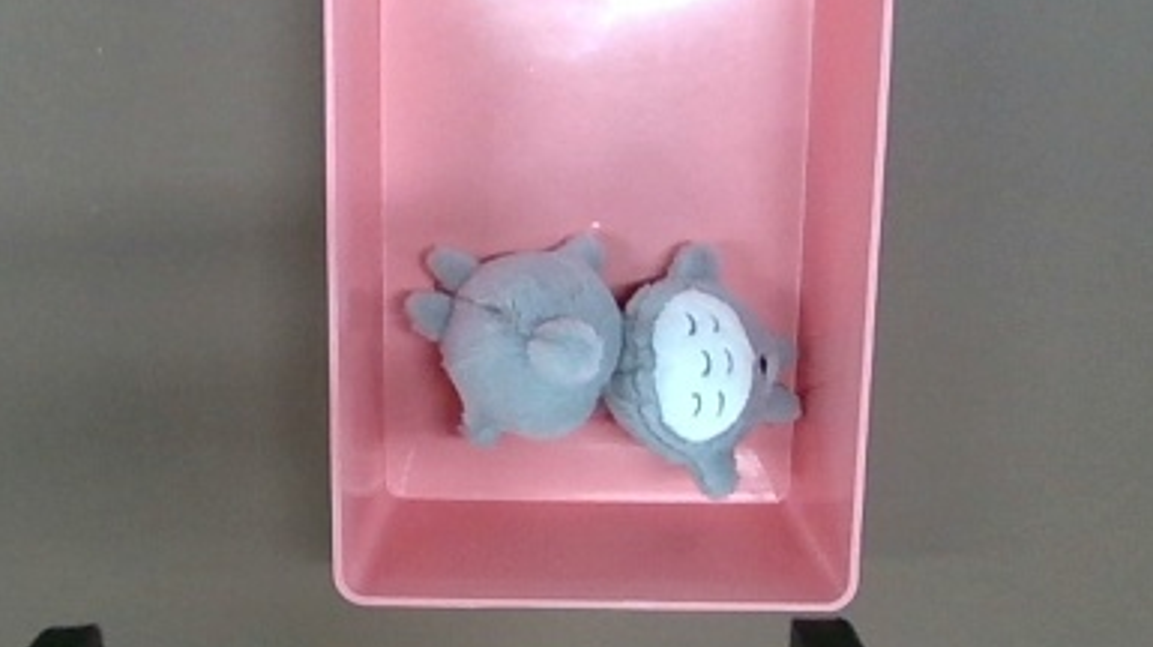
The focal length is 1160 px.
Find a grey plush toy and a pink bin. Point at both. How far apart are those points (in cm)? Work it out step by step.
Grey plush toy: pixel (702, 366), depth ≈ 54.0 cm
Pink bin: pixel (648, 67), depth ≈ 59.0 cm
Gap across the image ≈ 14.7 cm
Depth gap = 59.0 - 54.0 = 5.0 cm
Distance = √(gap across the image² + depth gap²) = √(14.7² + 5.0²) = 15.5 cm
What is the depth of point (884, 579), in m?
0.64
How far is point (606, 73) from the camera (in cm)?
59.1
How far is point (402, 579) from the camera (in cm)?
54.8
